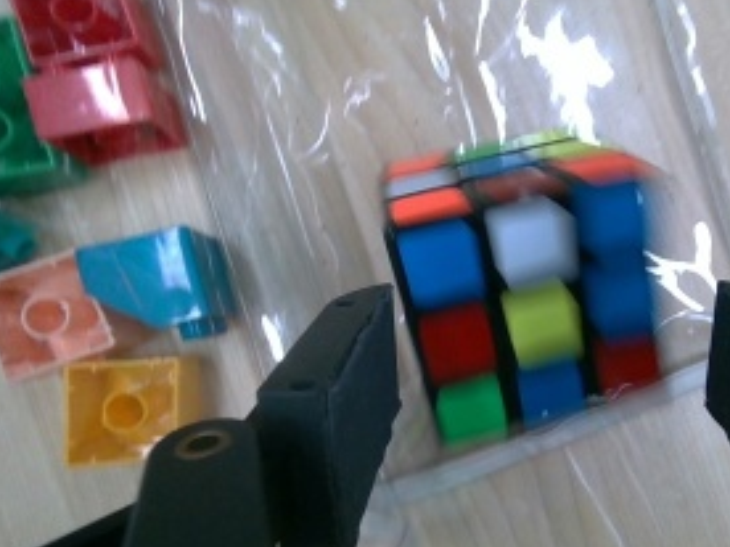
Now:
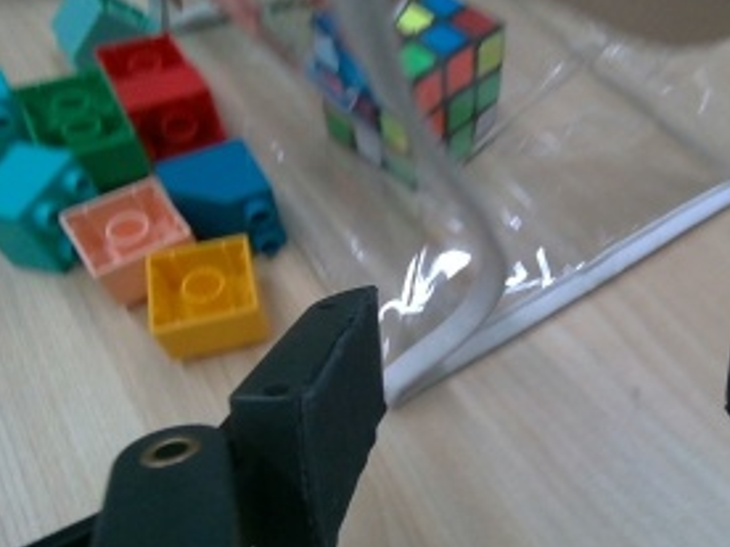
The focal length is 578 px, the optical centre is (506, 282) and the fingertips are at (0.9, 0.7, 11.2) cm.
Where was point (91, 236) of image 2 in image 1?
[1, 318]
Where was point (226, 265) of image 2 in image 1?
[152, 389]
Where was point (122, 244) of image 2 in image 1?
[38, 336]
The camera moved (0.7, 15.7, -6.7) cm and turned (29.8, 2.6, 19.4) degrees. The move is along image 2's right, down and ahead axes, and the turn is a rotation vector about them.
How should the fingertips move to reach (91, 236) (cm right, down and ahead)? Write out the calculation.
In image 1: (1, 318)
Lens distortion: small
With the camera's turn undone = (1, 318) rotated by (-29.8, -2.6, -19.4) degrees = (-100, 928)
Shift in y = 928 - 236 = 692 px
Pixels from centre = 928 - 282 = 646 px
Depth = (focal length · move down - pixels from centre · move ahead) / shift = (578 · 15.7 - 646 · (-6.7)) / 692 = (9074.6 - (-4328.2)) / 692 = 13402.8 / 692 = 19.4 cm
Right of the camera ≈ -14.1 cm
Down from the camera ≈ -1.6 cm
Offset = (right, down, depth) - fingertips = (-14.1, -1.6, 19.4) - (0.9, 0.7, 11.2) = (-15.0, -2.3, 8.2) cm
If I closed now, would that point be between the fingertips? no
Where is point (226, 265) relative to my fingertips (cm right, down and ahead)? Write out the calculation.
In image 1: (152, 389)
Lens distortion: small
With the camera's turn undone = (152, 389) rotated by (-29.8, -2.6, -19.4) degrees = (115, 968)
Shift in y = 968 - 265 = 703 px
Pixels from centre = 968 - 282 = 686 px
Depth = (focal length · move down - pixels from centre · move ahead) / shift = (578 · 15.7 - 686 · (-6.7)) / 703 = (9074.6 - (-4596.2)) / 703 = 13670.8 / 703 = 19.4 cm
Right of the camera = (x - centre x) · depth / focal length = (226 - 506) · 19.4 / 578 = -9.4 cm
Down from the camera = (y - centre y) · depth / focal length = (265 - 282) · 19.4 / 578 = -0.6 cm
Offset = (right, down, depth) - fingertips = (-9.4, -0.6, 19.4) - (0.9, 0.7, 11.2) = (-10.3, -1.3, 8.2) cm
If I closed now, would that point be between the fingertips? no
